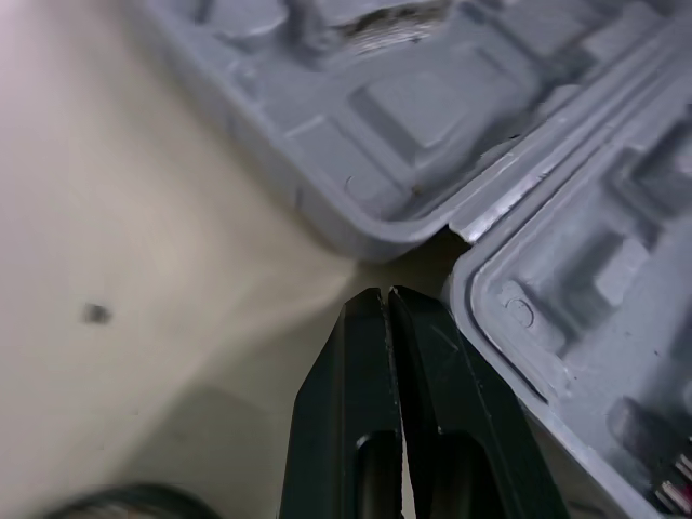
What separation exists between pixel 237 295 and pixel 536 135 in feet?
0.271

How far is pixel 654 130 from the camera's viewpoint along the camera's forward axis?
0.124 metres

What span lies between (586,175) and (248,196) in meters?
0.086

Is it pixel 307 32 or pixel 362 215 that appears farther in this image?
pixel 307 32

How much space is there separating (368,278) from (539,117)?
6.5cm

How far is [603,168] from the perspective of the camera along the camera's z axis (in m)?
0.114

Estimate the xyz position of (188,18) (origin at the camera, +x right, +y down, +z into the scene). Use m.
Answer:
(-0.041, -0.061, 0.107)

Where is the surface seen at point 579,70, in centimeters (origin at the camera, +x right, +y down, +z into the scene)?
(7.3, -6.0, 13.7)

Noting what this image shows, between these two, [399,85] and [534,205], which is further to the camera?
[399,85]

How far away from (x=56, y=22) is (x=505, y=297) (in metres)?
0.127

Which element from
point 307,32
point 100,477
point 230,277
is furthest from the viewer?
point 307,32

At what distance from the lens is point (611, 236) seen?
0.355 feet

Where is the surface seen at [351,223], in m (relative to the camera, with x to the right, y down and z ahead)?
(0.000, -0.007, 0.088)

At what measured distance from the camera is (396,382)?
63 millimetres

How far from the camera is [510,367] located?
0.080m

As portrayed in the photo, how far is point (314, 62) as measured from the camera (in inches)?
4.57

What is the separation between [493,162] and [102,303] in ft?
0.295

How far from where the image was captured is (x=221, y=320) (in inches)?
3.60

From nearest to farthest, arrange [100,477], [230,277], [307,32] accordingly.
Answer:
[100,477]
[230,277]
[307,32]

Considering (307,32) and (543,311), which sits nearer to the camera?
(543,311)

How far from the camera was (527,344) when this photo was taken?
83 mm

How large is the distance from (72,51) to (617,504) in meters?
0.148

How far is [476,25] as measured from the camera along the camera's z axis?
0.143m
